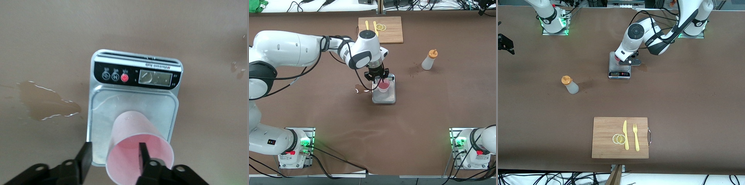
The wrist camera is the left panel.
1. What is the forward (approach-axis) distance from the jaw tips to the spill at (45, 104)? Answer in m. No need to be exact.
Close to 0.10 m.
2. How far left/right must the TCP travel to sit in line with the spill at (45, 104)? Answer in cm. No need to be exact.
About 13 cm to the left.
